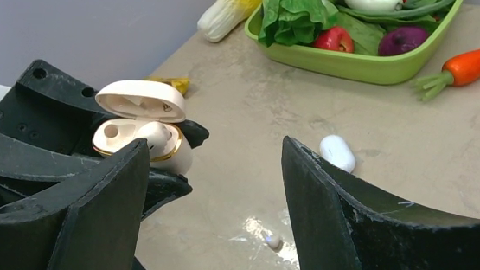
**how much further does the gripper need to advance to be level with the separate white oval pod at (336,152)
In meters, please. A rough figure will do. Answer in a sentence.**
The axial distance from the jaws to the separate white oval pod at (336,152) is 0.17m.

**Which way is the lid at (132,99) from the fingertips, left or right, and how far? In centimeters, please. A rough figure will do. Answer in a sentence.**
In the left-right direction, the lid at (132,99) is displaced from the claw by 4cm to the left.

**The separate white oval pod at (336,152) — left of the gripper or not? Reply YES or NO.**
NO

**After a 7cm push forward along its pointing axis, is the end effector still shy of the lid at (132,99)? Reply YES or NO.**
NO

